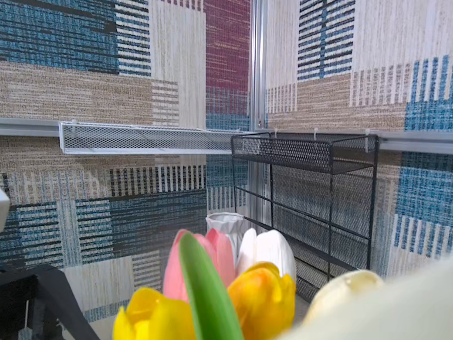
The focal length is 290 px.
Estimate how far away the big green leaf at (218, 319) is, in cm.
9.4
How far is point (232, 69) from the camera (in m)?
0.797
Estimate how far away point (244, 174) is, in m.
0.886
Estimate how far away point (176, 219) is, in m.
0.792
